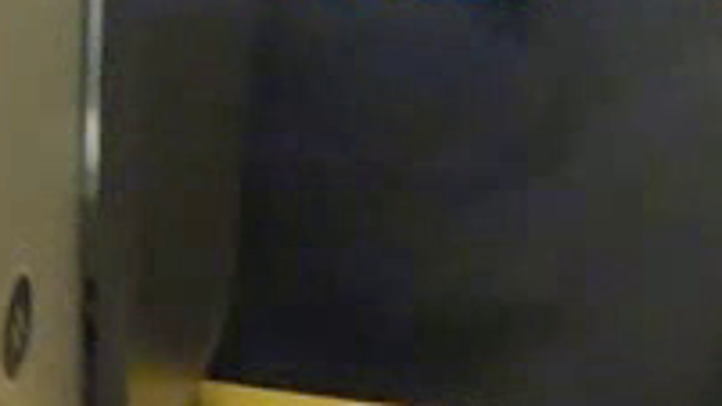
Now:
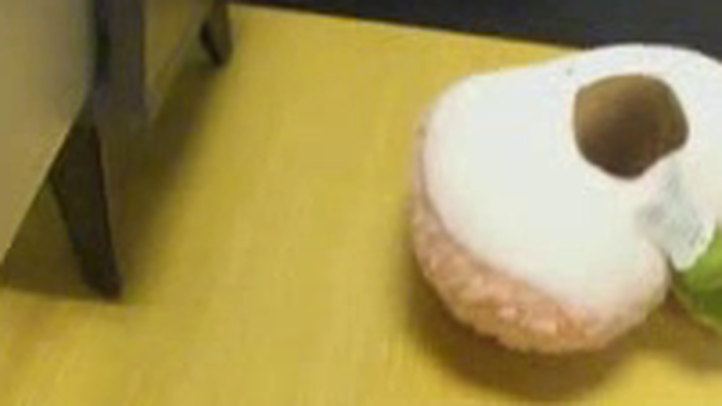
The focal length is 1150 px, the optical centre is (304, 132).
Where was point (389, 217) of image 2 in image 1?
out of view
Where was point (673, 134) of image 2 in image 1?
out of view
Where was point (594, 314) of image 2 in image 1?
out of view
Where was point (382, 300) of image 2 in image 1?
out of view
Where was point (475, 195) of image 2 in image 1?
out of view
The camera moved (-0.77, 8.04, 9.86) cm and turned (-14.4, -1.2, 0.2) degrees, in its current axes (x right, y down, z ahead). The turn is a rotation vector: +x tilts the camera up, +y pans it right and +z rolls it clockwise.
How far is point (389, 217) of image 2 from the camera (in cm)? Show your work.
Same point in image 1: out of view, so can't triangulate
Depth ~ 53.0 cm
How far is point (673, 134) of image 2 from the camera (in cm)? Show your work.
Same point in image 1: out of view, so can't triangulate
Depth ~ 44.9 cm
